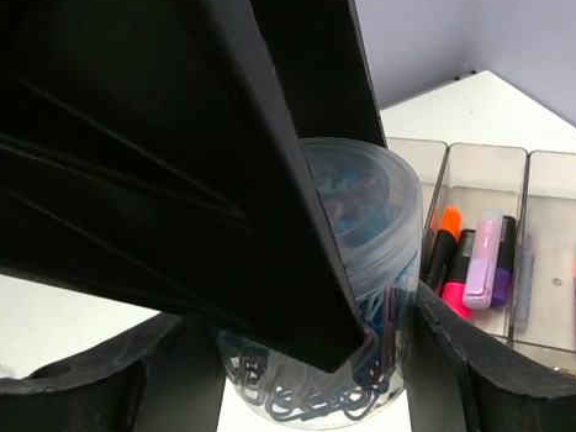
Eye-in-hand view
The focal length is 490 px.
Query: Depth of the surface at (316,299) from the viewer?
Result: About 8.4 centimeters.
Query: How much greater is the camera distance to the surface at (544,58) than to the surface at (89,38)?
Result: About 50.7 centimeters.
Query: What's the distance to the surface at (300,241) from the camera position?
Result: About 7.7 centimeters.
Query: Report the point-to-point distance between the surface at (432,264) and the surface at (421,386).
Result: About 34.8 centimeters.
Query: How much is the distance from the surface at (316,299) to the surface at (544,58)?
Result: About 61.4 centimeters.
